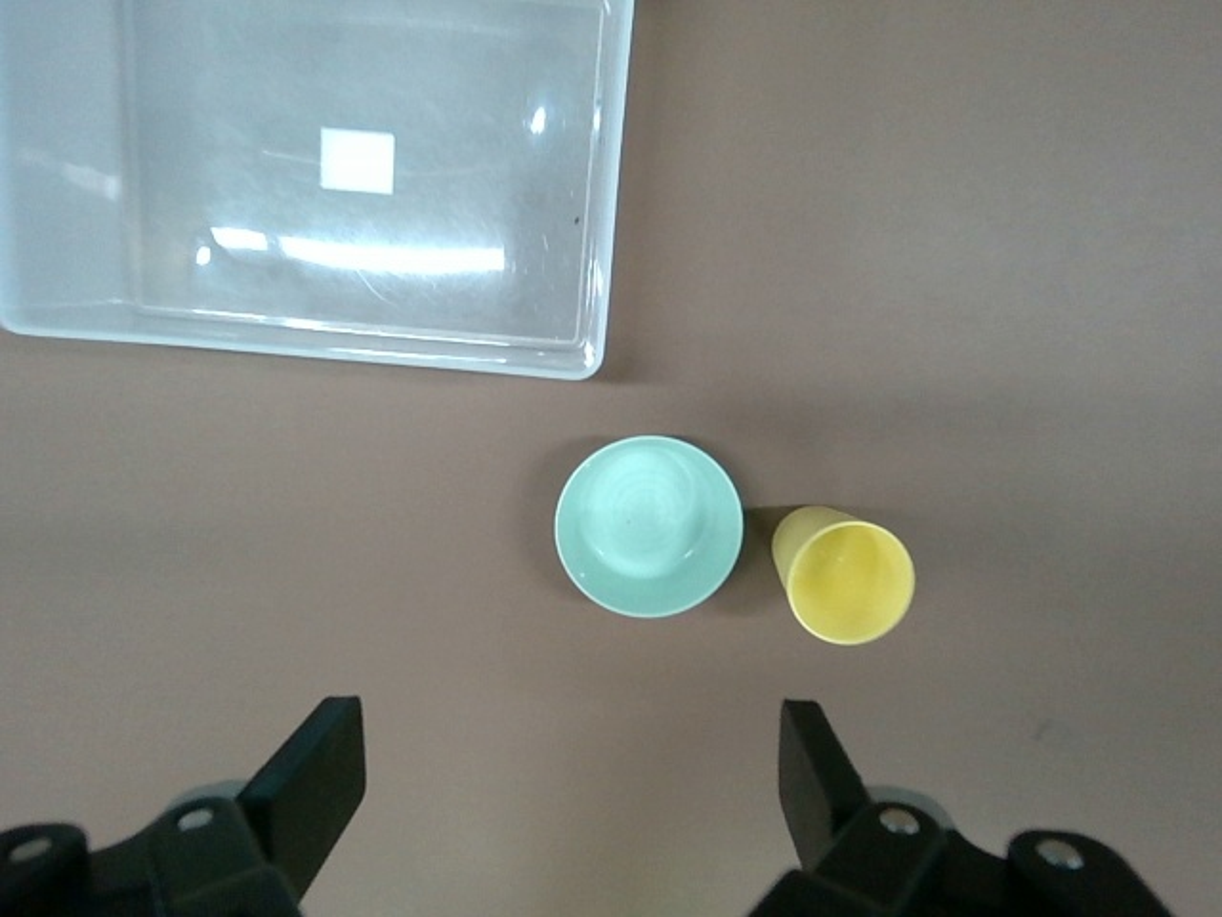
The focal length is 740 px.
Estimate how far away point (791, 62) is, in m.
0.461
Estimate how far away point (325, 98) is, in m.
0.454
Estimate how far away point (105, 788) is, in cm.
53.7
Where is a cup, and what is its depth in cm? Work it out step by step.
Location: (846, 572)
Edge pixels: (787, 592), (905, 548)
Size in the image = sqrt((905 - 787)**2 + (592 - 548)**2) = 126 px
Physical size ~ 8.2 cm
Depth = focal length * physical size / size in the image = 740 * 8.2 / 126 = 48.2 cm
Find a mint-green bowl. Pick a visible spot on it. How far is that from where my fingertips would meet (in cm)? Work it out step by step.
Where the fingertips would meet: pixel (570, 746), depth ~ 16.4 cm
Mint-green bowl: pixel (646, 511), depth ~ 51.1 cm
Ahead = object depth - fingertip depth = 51.1 - 16.4 = 34.7 cm
Right of the fingertips ~ 3.0 cm
Down from the fingertips ~ -3.2 cm
Total distance = sqrt(ahead**2 + right**2 + down**2) = sqrt(34.7**2 + 3.0**2 + (-3.2)**2) = 35.0 cm
